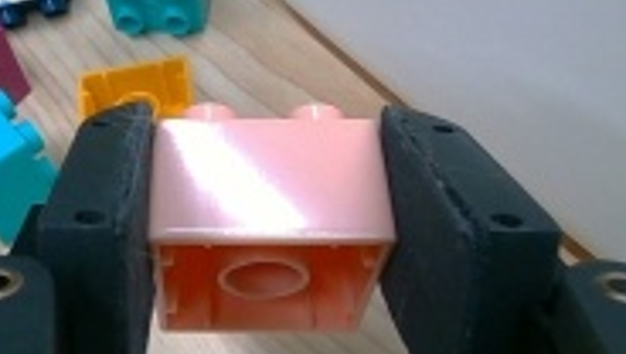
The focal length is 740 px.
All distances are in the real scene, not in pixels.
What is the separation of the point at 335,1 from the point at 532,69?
7.1cm

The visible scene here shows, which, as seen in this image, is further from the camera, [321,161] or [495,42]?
[495,42]

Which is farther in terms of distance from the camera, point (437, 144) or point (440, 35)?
point (440, 35)

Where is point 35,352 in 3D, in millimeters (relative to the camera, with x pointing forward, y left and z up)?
(60, 23, -15)

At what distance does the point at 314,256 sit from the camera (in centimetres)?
11.0

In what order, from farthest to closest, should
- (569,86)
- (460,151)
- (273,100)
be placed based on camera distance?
(273,100), (569,86), (460,151)

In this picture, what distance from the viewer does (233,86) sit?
23.0 cm

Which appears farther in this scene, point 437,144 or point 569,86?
point 569,86

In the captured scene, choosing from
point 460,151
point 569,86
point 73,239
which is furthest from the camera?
point 569,86

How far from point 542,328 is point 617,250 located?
0.339 feet

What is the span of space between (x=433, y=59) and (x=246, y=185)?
0.317 ft

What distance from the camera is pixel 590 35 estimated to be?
13.8 cm

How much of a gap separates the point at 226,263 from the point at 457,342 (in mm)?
34

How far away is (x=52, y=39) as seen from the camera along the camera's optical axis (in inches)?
9.67

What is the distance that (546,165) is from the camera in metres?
0.173

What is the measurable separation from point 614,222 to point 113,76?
0.131 m

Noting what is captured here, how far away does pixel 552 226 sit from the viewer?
78 millimetres

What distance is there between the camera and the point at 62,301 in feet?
0.243

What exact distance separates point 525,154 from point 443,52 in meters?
0.030

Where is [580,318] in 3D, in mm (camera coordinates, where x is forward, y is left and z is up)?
(72, -24, -13)

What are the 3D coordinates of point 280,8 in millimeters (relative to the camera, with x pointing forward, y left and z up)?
(250, 12, 57)

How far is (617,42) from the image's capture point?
135 millimetres

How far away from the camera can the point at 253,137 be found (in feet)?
0.352
